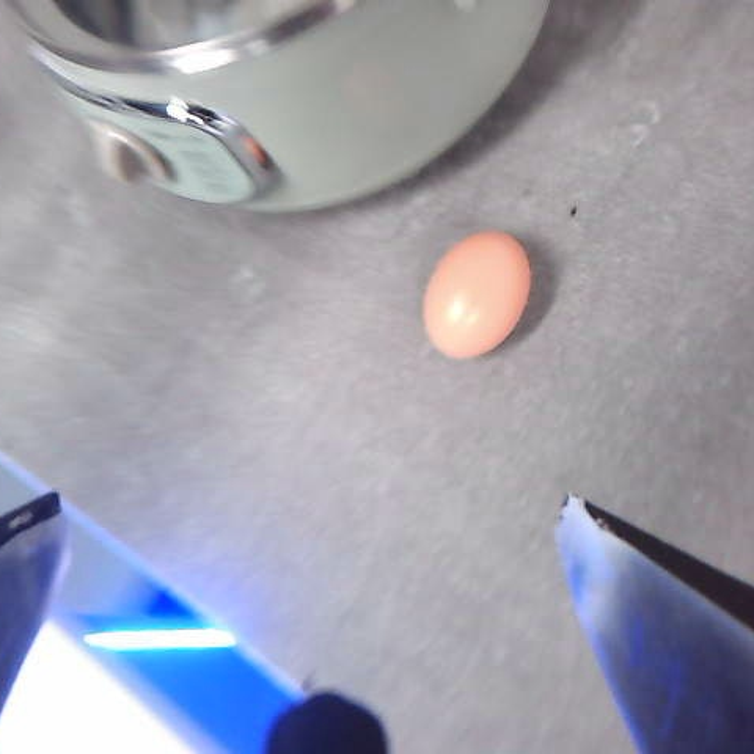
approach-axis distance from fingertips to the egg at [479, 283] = 18.0 cm
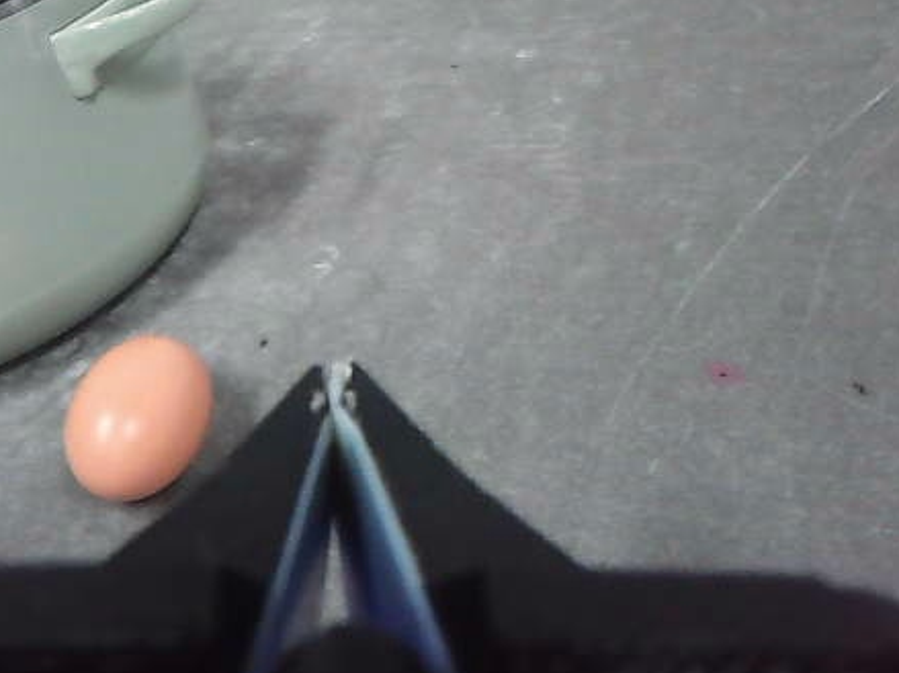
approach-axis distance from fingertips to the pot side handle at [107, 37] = 20.0 cm
